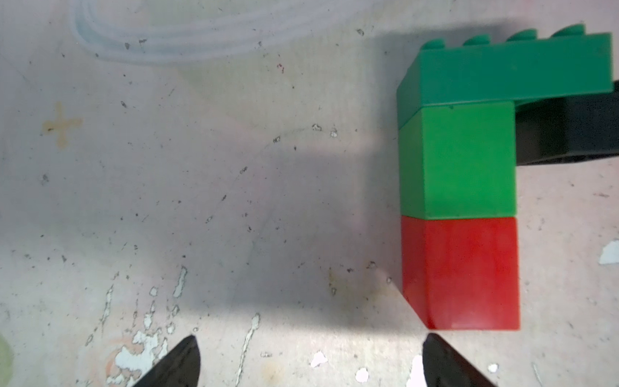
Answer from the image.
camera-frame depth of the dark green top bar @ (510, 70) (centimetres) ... 8.7
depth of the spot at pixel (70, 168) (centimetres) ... 13.8
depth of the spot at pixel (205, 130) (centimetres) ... 13.0
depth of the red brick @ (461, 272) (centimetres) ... 8.8
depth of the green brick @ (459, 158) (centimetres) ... 8.9
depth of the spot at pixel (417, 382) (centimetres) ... 11.8
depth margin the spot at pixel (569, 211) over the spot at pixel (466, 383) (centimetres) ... 4.6
